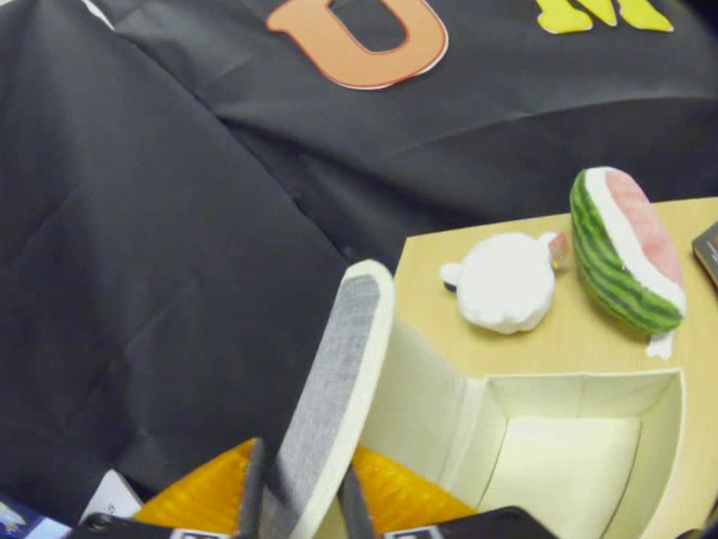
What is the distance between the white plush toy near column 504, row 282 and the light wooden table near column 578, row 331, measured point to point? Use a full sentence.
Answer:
distance from the white plush toy near column 504, row 282 to the light wooden table near column 578, row 331 is roughly 5.9 inches
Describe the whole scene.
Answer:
A gripper with orange fingers is at the raised lid of an open, empty cream box on a light wooden surface. A round white plush toy and a watermelon-slice plush sit behind the box. Black sheeting with colourful cut-out shapes fills the background.
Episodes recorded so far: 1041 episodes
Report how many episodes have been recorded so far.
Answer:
1041 episodes
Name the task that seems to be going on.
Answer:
Opening or closing the box lid
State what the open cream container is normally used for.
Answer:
Storing or holding small items
